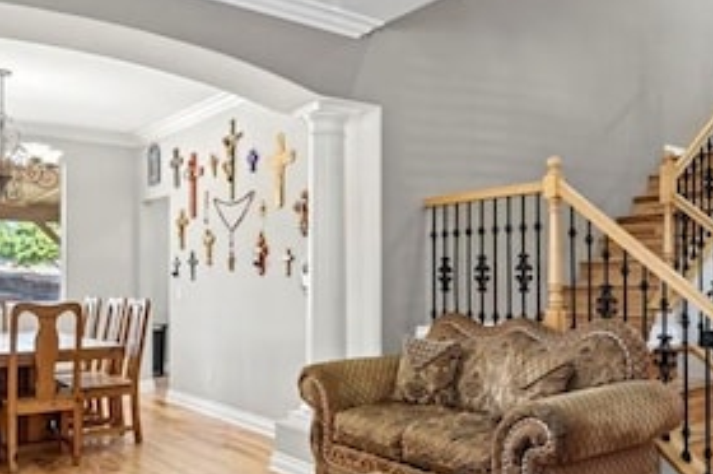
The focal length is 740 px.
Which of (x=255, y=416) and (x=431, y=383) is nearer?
(x=431, y=383)

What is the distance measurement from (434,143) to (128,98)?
303 centimetres

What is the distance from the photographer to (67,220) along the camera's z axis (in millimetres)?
7694

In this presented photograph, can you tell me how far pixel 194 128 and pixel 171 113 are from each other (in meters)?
0.25

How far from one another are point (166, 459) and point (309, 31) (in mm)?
2781

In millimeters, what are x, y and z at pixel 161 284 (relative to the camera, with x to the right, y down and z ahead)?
(-2093, 540, 8300)

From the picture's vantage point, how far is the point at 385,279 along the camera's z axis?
4.41 meters

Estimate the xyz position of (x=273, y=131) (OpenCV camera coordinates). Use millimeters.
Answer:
(-595, -775, 5695)

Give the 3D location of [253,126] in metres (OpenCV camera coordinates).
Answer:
(-0.78, -0.85, 6.00)

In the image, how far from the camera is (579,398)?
106 inches

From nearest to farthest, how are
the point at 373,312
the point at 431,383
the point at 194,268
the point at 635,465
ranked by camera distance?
the point at 635,465 → the point at 431,383 → the point at 373,312 → the point at 194,268

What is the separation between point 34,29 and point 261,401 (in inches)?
122

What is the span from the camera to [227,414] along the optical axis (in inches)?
240

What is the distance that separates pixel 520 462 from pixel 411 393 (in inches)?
42.0

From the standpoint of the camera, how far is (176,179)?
726cm

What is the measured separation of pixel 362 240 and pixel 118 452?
2.23 metres

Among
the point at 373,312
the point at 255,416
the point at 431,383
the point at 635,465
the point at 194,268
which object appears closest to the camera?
the point at 635,465

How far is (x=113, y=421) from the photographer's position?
17.9 feet

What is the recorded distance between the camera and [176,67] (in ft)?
13.6

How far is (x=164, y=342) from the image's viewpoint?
8.28m

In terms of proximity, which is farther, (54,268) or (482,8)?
(54,268)

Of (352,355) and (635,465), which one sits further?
(352,355)

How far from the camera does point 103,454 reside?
195 inches
